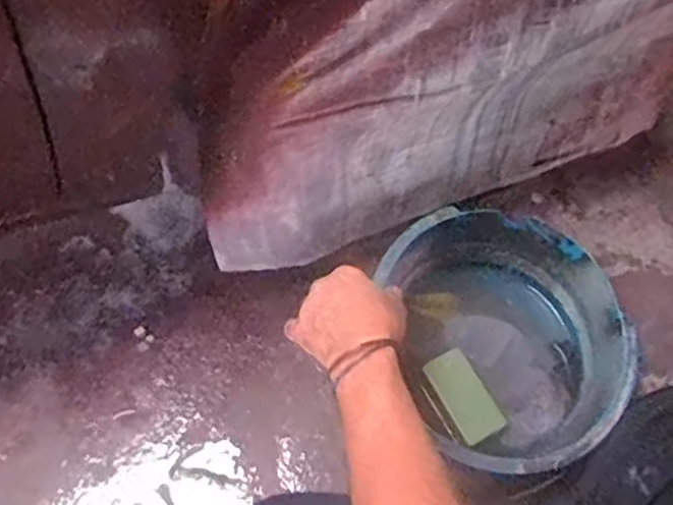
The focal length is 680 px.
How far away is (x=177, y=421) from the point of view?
0.85m

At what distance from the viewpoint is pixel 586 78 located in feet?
2.44

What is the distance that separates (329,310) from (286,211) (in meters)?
0.19

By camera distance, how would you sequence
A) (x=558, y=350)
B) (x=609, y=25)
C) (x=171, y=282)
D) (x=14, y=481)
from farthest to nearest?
(x=171, y=282), (x=14, y=481), (x=558, y=350), (x=609, y=25)

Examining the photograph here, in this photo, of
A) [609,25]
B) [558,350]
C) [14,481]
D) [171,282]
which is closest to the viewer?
[609,25]

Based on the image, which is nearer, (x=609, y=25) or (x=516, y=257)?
(x=609, y=25)

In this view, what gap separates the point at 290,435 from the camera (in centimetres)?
84.0

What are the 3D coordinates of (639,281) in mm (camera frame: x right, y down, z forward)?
(407, 39, 917)

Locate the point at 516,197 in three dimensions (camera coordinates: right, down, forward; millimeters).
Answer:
(259, -80, 982)

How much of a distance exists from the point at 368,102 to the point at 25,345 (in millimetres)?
578

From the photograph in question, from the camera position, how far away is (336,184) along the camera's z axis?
0.74m

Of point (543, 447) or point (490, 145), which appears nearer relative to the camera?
point (543, 447)

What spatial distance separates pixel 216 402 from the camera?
863mm

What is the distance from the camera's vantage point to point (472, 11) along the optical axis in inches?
22.52

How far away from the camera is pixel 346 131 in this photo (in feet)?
2.17

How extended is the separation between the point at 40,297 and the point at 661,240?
2.810ft

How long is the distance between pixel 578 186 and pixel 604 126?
0.13m

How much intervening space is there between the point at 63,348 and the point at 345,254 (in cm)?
39.1

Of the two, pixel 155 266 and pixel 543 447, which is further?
pixel 155 266

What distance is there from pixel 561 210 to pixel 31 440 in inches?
30.04

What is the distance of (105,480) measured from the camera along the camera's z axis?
0.82m

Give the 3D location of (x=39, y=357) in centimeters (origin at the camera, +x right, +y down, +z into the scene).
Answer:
(-38.9, 13.8, 89.3)

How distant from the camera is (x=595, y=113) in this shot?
0.82 meters
